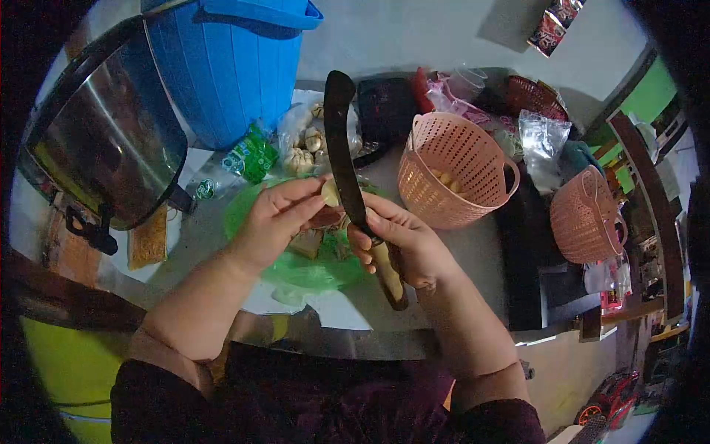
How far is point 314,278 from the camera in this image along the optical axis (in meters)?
0.284

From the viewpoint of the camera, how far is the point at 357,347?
0.281 m

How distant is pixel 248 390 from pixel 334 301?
0.628 feet

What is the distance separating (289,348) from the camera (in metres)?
0.274

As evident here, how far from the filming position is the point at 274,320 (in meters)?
0.292

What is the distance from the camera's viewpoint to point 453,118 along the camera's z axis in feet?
1.077

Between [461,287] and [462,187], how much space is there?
0.811ft

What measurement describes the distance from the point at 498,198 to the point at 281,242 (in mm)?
329

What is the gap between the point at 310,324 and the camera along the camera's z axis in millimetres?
294

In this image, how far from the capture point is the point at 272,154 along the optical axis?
0.351 metres

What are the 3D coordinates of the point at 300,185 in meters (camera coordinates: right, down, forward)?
(-0.059, -0.049, 0.224)

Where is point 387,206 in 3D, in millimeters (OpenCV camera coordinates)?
(32, -28, 241)

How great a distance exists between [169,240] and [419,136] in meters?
0.476

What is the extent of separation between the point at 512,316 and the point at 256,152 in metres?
0.541

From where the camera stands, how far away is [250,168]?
342 mm

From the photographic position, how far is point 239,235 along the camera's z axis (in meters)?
0.218

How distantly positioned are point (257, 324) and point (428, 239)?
10.17 inches

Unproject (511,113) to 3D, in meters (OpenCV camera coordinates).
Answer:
(0.332, -0.260, 0.359)
